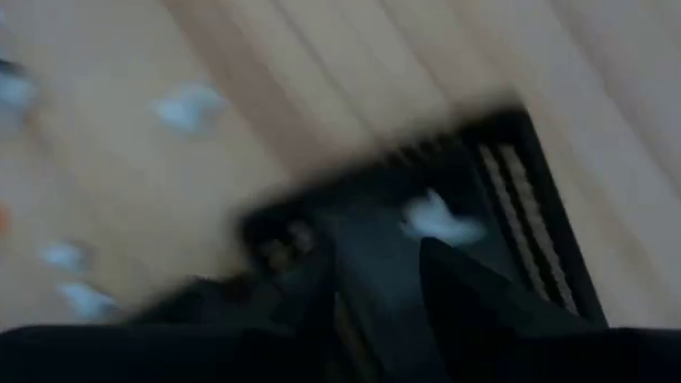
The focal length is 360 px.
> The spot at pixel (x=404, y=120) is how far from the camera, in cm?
The spot at pixel (x=404, y=120) sits about 17.4 centimeters away.
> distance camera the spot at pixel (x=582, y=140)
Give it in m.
The depth is 0.159 meters.
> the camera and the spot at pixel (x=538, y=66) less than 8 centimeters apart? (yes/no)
No
